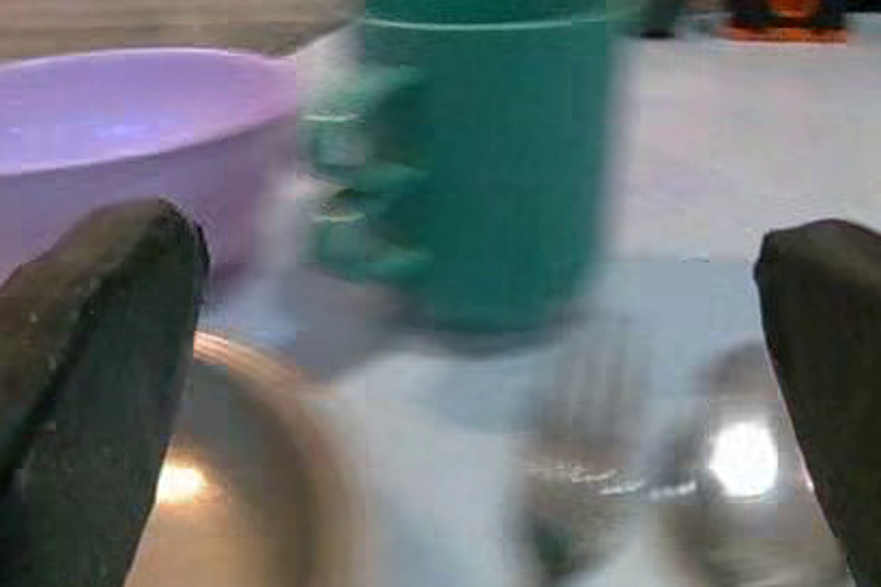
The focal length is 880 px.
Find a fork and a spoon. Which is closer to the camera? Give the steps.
Fork: at (585, 437), depth ≈ 20.2 cm
Spoon: at (746, 527), depth ≈ 16.6 cm
Comparison: 16.6 < 20.2
Answer: spoon
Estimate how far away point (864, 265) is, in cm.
8.1
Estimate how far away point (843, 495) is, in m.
0.084
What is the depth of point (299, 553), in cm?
16.3
